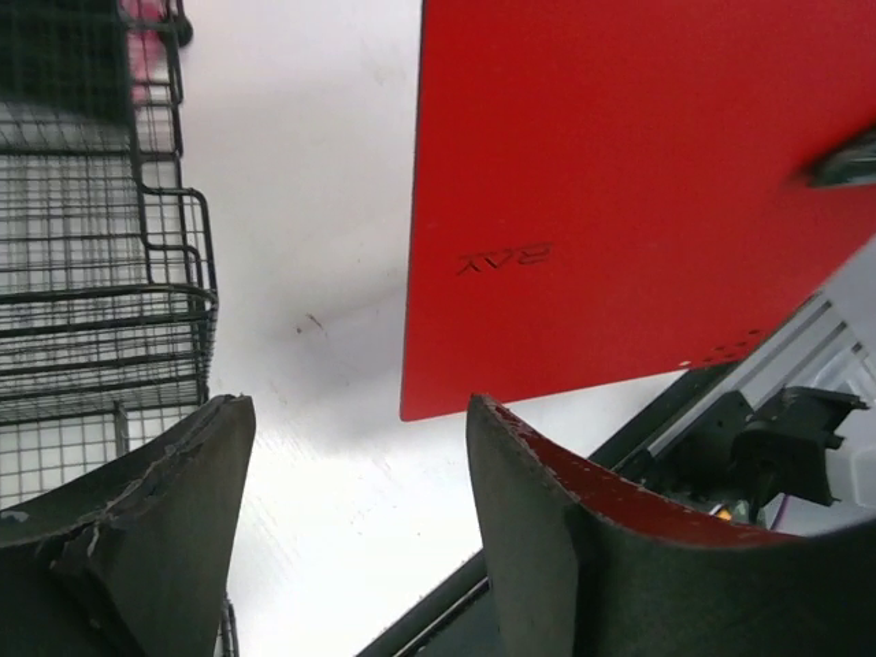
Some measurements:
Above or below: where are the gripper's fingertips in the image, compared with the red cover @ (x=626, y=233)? below
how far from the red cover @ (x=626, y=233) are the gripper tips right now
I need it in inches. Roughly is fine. 6
